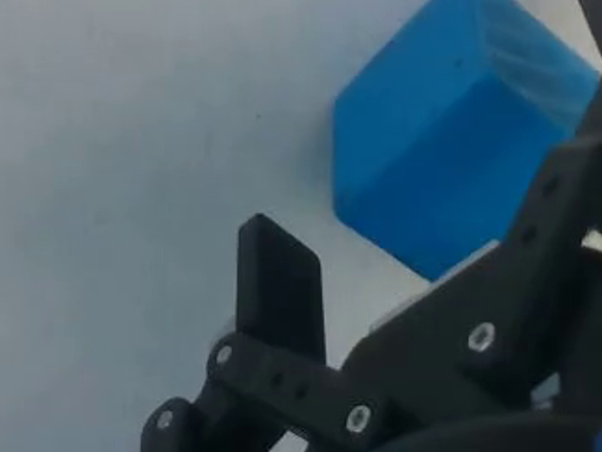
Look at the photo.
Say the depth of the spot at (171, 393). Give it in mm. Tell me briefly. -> Its depth is about 368 mm.
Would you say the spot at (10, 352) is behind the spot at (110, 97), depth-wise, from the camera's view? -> Yes.
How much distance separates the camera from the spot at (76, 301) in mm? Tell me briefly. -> Somewhere near 345 mm.
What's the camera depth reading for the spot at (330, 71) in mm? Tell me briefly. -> 291 mm or so.
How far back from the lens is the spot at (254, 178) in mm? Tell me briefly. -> Estimated at 313 mm.
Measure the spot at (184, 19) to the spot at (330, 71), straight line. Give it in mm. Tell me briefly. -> roughly 39 mm
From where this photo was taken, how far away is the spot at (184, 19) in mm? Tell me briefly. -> Depth: 284 mm.
